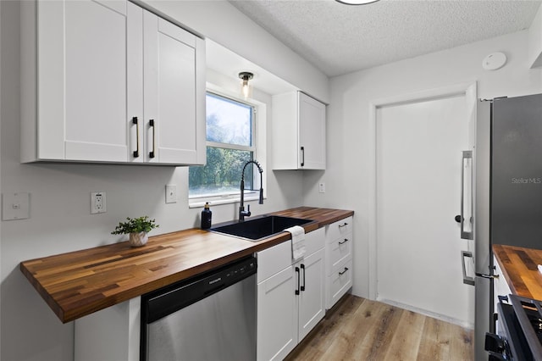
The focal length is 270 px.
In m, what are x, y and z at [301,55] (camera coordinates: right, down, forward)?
(0.30, -1.22, 2.58)

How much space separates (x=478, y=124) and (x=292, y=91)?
154cm

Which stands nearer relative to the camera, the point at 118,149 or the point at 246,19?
the point at 118,149

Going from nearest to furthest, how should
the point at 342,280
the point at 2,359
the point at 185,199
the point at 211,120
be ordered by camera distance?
the point at 2,359 < the point at 185,199 < the point at 211,120 < the point at 342,280

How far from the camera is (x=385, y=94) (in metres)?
2.76

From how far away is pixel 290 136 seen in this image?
2652mm

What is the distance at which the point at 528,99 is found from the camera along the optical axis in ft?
5.12

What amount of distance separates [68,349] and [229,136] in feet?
5.79

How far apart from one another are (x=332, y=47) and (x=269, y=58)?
666 mm

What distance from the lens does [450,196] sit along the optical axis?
2.48 meters

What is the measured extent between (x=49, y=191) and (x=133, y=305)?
0.74 meters

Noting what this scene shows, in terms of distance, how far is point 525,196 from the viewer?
1541mm

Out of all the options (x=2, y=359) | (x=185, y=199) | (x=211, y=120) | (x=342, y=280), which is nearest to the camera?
(x=2, y=359)

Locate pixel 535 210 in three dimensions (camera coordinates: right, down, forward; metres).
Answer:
(1.52, 0.17, 1.52)

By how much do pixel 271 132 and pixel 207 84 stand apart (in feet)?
2.92

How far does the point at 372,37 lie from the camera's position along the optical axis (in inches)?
88.0

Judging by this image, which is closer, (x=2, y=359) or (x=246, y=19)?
(x=2, y=359)

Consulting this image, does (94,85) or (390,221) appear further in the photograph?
(390,221)

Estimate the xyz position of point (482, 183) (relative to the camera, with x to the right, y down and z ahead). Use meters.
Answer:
(1.33, 0.02, 1.67)

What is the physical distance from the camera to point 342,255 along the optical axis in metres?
2.66

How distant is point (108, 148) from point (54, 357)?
1012 mm

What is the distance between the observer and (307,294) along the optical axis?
2.04 metres

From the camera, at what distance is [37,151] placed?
40.6 inches
